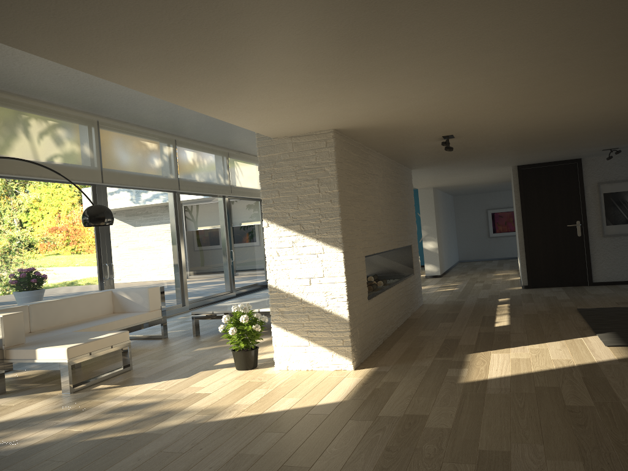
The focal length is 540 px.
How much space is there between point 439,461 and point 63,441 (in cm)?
222

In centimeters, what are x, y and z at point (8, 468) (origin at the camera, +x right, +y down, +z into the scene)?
(-163, 128, 291)

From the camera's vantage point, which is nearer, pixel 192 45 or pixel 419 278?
pixel 192 45

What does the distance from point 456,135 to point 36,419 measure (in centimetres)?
422

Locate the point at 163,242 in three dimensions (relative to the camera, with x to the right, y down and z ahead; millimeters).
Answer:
(-2473, 231, 8934)

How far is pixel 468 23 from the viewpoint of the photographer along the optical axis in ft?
7.67

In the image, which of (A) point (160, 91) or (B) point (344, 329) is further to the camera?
(B) point (344, 329)

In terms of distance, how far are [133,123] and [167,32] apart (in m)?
6.55

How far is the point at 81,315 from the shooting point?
6.16 meters

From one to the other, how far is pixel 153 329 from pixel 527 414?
574cm

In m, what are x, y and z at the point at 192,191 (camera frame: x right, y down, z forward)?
(-2.18, -0.67, 9.76)

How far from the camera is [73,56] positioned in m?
2.33

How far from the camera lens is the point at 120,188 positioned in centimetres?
805

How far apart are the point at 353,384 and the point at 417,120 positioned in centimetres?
210

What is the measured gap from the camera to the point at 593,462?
2403mm

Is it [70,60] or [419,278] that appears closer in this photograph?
[70,60]

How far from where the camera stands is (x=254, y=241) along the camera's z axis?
1250cm

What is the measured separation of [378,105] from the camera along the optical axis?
12.2 ft

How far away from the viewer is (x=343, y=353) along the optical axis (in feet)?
14.4

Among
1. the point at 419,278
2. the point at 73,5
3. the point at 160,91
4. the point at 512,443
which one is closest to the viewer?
the point at 73,5

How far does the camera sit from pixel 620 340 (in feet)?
15.0

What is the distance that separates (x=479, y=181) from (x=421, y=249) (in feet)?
14.5

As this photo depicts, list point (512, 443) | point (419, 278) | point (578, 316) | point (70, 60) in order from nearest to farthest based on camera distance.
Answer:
point (70, 60) < point (512, 443) < point (578, 316) < point (419, 278)
